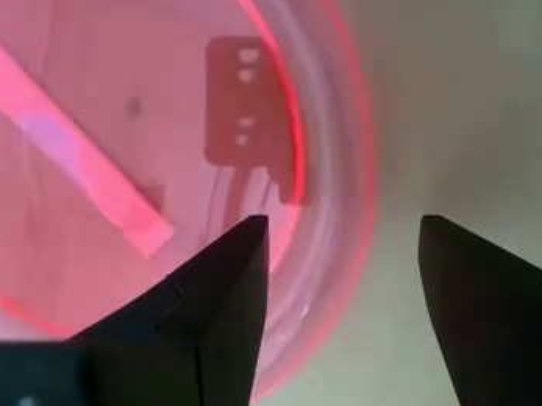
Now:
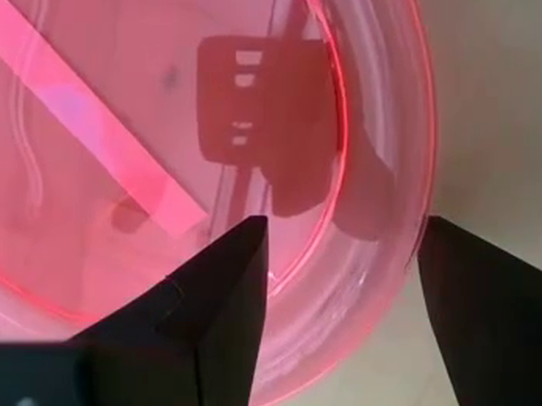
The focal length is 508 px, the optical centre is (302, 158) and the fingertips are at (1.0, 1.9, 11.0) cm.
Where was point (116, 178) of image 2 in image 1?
[91, 199]
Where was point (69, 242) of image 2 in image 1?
[43, 260]
